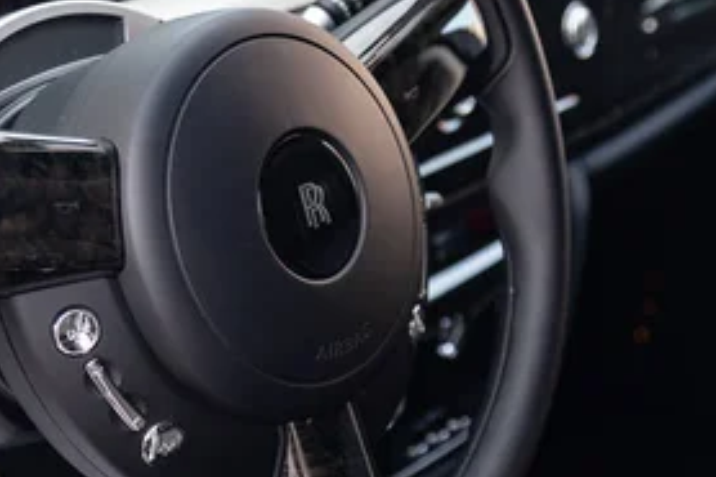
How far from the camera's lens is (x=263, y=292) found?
81 cm

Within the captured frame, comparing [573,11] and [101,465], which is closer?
[101,465]

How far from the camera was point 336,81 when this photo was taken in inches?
34.3

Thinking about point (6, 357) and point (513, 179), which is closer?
point (6, 357)

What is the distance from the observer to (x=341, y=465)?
90 cm

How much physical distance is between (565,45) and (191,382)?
0.82m

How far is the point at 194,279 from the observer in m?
0.79

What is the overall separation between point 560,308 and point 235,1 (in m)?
0.36

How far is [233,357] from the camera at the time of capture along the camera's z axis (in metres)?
0.80

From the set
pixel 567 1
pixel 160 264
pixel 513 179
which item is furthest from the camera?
pixel 567 1

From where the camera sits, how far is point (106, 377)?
799 millimetres

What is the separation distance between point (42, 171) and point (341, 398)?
0.19 meters

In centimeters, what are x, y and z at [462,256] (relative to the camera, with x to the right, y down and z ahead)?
(9, 2, 152)

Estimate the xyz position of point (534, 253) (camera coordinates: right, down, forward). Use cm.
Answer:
(10, 1, 104)

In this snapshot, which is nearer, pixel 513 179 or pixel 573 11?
pixel 513 179

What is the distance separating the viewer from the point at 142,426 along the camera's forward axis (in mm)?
809

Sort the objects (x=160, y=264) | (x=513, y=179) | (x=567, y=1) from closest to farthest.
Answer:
(x=160, y=264)
(x=513, y=179)
(x=567, y=1)

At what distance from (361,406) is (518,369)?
12 cm

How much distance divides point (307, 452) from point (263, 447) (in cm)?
3

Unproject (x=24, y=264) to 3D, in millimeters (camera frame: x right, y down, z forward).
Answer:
(-146, 11, 760)

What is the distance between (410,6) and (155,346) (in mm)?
295

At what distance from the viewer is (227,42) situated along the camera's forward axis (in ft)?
2.73

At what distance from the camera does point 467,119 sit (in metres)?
1.42
